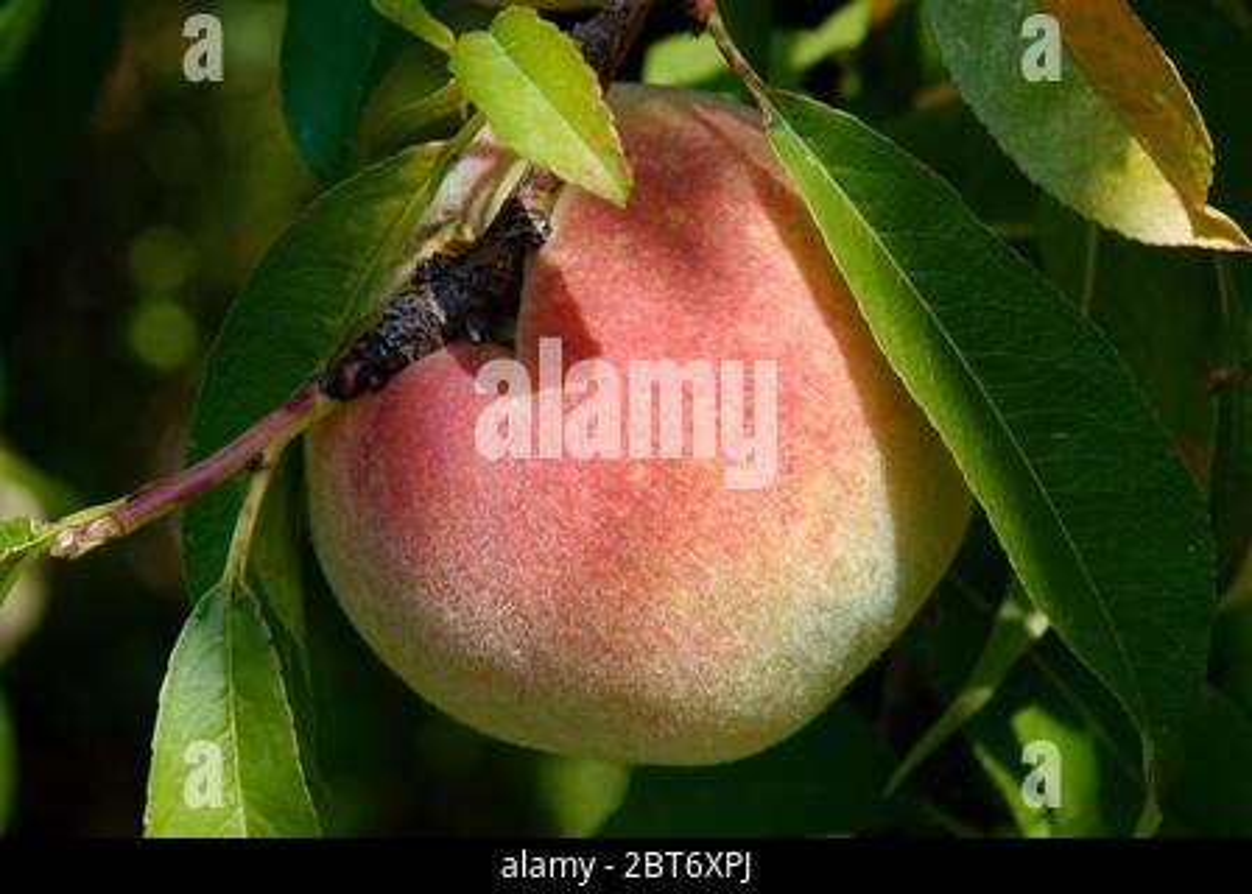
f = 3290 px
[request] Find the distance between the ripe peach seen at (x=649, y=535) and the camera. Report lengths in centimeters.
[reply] Roughly 34.5 cm
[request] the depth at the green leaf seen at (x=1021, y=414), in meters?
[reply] Roughly 0.352 m
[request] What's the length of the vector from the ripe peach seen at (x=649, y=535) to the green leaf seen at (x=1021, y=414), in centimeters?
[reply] Roughly 4.2 cm
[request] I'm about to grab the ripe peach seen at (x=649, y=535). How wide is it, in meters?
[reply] Roughly 0.063 m
